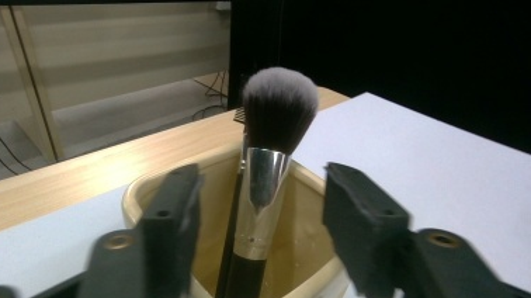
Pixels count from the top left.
1. What would a ruler say the shiny metal ferrule at [267, 163] is, lengthwise? Roughly is fine.
5 centimeters
2. Do you know how wide the shiny metal ferrule at [267, 163] is? Roughly is fine.
2 centimeters
3. distance the makeup brush at [280, 90] and the shiny metal ferrule at [267, 163]
Roughly is fine.
3 centimeters
4. Where along the depth axis is the makeup brush at [280, 90], counting from the camera? Roughly is fine.
13 centimeters
